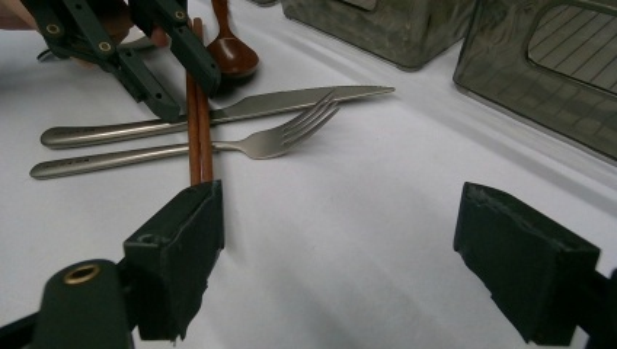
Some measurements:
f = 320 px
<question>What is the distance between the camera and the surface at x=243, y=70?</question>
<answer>220 millimetres, roughly.</answer>
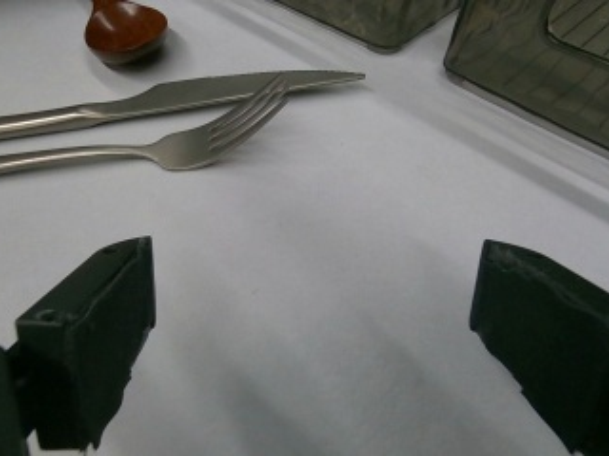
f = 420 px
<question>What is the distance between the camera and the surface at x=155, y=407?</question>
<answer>111 millimetres, roughly.</answer>
